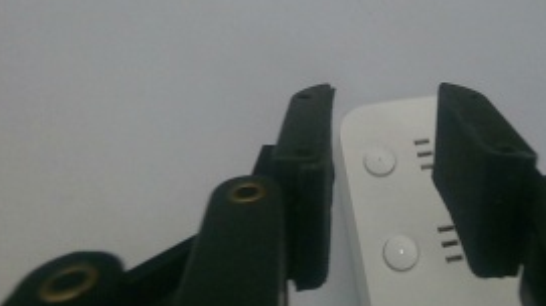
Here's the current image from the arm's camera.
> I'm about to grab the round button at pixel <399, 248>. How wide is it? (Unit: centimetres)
Looks like 1.4 centimetres.
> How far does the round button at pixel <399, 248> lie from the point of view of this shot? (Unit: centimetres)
Close to 17.8 centimetres.
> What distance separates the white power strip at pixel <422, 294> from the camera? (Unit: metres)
Around 0.170 metres.
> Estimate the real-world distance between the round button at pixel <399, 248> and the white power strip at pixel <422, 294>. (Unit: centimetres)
Looks like 1.9 centimetres.
